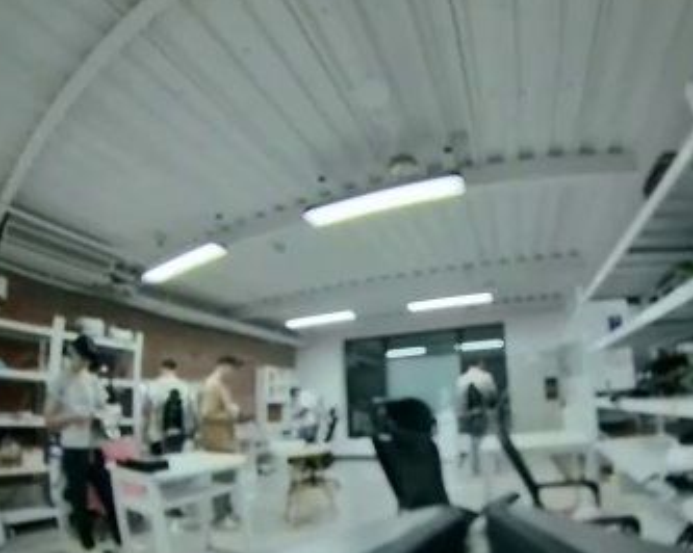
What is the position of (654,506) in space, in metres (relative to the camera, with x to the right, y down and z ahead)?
(1.914, 1.468, 0.988)

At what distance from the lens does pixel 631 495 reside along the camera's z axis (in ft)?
4.184

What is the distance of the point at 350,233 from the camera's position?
349.6 cm

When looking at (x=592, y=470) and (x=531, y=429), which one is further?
(x=531, y=429)

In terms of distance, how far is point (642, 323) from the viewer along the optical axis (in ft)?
3.238

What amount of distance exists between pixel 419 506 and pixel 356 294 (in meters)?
3.650

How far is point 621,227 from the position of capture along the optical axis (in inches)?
103.15

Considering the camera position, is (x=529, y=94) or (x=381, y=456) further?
(x=529, y=94)

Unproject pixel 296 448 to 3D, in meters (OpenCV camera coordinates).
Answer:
(-0.550, 1.540, 2.747)

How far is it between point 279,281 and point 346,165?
258.8 centimetres

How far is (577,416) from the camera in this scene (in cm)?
350.6

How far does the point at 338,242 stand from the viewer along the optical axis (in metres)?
3.689

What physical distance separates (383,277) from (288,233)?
62.38 inches

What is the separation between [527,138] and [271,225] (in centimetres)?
227.1

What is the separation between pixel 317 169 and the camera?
2575mm

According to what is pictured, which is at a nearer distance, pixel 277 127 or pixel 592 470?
pixel 592 470

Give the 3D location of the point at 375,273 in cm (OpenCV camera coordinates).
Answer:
(38.7, -4.8, 440.2)

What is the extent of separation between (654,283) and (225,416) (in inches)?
146.65

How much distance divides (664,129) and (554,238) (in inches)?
70.40

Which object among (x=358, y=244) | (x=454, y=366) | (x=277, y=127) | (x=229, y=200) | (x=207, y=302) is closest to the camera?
(x=277, y=127)

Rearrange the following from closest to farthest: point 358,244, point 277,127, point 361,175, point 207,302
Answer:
point 277,127, point 361,175, point 358,244, point 207,302

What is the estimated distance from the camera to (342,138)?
7.428ft

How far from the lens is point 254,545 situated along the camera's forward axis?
2.068m
